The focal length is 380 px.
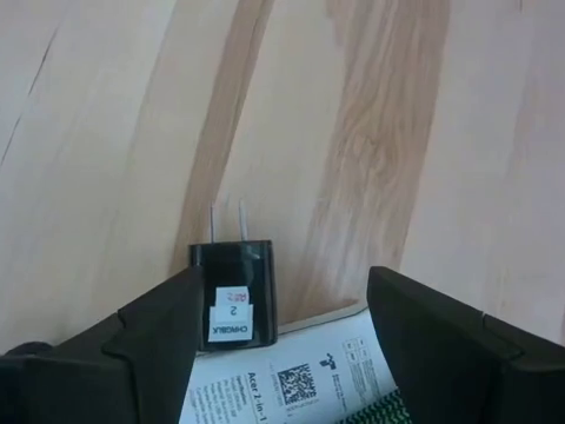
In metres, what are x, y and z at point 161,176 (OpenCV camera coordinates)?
(-0.053, -0.016, 0.163)

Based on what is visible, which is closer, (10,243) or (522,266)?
(10,243)

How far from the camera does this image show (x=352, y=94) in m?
0.19

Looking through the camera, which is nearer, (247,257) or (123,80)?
(247,257)

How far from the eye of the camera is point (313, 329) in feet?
0.51

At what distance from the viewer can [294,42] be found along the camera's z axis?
0.599 ft

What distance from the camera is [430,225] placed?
0.19 metres

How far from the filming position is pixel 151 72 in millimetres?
167

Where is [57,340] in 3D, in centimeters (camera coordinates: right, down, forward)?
(-9.2, 5.3, 14.8)

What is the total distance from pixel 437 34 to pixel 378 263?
0.391 ft

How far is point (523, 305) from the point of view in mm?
192

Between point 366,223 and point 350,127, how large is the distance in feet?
0.15

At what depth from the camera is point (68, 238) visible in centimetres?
15.3

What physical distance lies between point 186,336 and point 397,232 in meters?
0.12

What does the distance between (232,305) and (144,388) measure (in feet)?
0.23

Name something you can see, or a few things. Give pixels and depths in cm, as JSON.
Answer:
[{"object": "black plug adapter", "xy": [232, 296], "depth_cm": 13.3}, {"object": "white printed card", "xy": [308, 377], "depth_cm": 15.0}]

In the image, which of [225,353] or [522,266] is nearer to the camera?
[225,353]

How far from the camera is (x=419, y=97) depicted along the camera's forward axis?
0.19 metres
